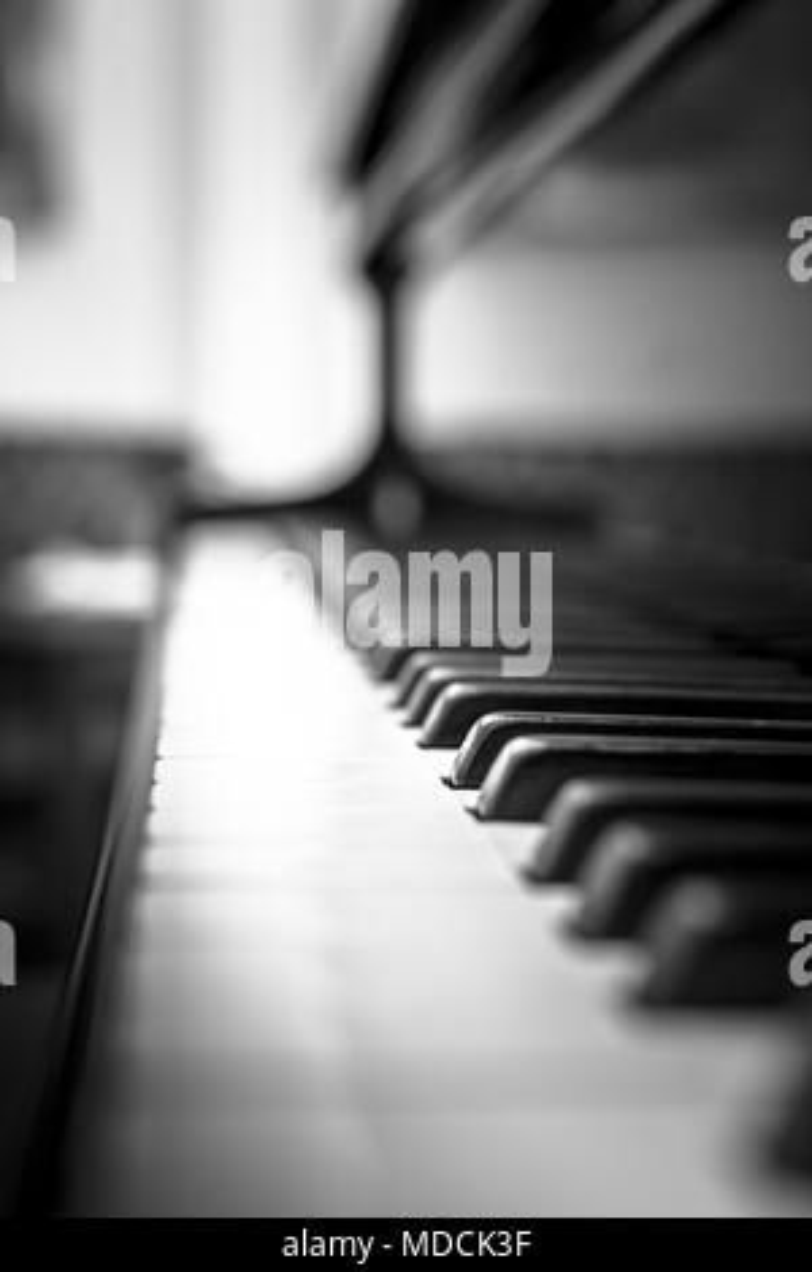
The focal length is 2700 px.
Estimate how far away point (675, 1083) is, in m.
0.355
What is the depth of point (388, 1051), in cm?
36.7
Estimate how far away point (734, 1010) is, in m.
0.373
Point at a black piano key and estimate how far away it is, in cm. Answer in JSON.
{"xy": [596, 672], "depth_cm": 58.6}
